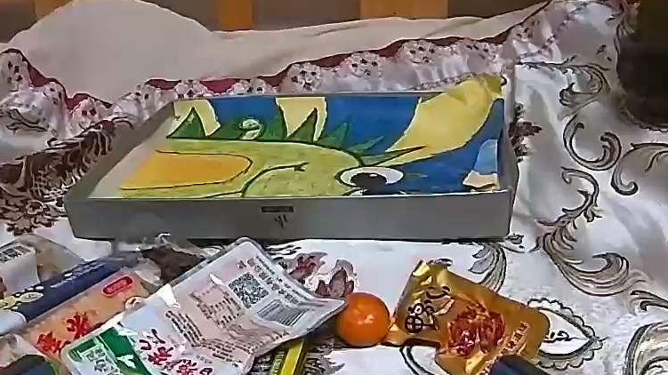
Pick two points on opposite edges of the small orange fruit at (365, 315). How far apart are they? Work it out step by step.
Physical size: about 3.3 cm
Edge pixels: (350, 346), (376, 297)
Apparent size = sqrt((376 - 350)^2 + (346 - 297)^2) = 55 px
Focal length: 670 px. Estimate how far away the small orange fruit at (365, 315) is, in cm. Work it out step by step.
Depth = focal length * physical size / apparent size = 670 * 3.3 / 55 = 40.2 cm
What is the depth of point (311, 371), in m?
0.37
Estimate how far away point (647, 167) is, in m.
0.47
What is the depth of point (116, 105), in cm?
72.5
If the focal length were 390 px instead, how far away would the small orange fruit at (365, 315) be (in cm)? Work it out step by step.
Depth = focal length * physical size / apparent size = 390 * 3.3 / 55 = 23.4 cm
